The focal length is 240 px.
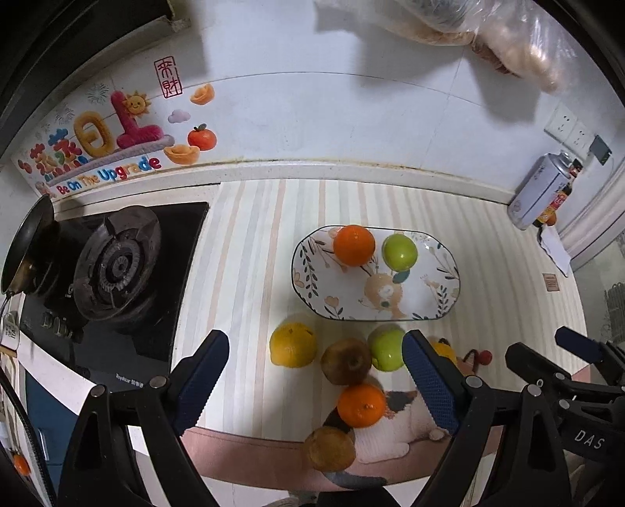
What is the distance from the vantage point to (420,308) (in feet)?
1.13

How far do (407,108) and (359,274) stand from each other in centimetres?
30.2

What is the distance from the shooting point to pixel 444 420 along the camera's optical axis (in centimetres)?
6.2

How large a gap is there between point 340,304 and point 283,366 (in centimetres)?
12.3

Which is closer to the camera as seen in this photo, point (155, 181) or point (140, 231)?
point (140, 231)

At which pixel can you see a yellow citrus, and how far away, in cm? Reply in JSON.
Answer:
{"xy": [293, 343], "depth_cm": 27.5}

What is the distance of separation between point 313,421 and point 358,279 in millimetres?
224

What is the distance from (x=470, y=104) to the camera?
284 mm

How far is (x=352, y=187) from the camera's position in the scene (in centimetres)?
47.2

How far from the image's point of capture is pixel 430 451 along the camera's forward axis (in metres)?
0.25

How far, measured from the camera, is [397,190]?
474mm

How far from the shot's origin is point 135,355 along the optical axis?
0.983ft

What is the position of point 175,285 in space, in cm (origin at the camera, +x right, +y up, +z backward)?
(-24.0, -3.6, -36.3)

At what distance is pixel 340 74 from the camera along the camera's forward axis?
280 mm

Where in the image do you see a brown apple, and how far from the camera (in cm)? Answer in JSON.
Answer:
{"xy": [346, 361], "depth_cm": 26.9}

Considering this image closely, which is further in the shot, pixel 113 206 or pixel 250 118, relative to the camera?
pixel 113 206

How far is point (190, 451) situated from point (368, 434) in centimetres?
26.7

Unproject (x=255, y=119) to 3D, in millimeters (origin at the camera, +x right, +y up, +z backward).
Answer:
(-103, 256, -359)

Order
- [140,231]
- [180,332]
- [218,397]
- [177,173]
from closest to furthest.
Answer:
[218,397] < [180,332] < [140,231] < [177,173]
